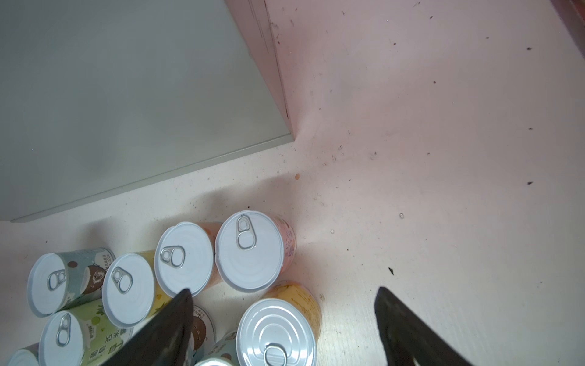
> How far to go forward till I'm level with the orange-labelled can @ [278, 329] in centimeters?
4.8 cm
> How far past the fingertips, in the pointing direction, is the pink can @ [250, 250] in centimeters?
9.3 cm
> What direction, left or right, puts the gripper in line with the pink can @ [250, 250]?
left
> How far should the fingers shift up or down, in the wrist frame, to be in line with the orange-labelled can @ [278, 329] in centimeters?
down 10.8 cm
